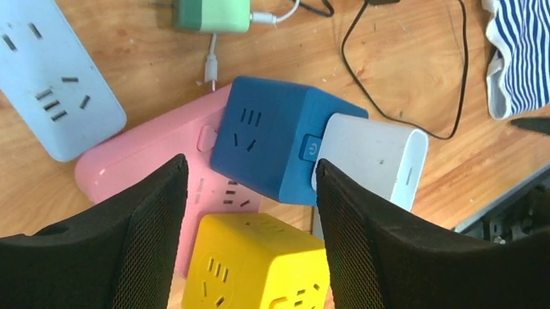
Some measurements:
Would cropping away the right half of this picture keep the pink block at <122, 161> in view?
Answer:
yes
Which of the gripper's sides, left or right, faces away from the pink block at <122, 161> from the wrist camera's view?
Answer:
right
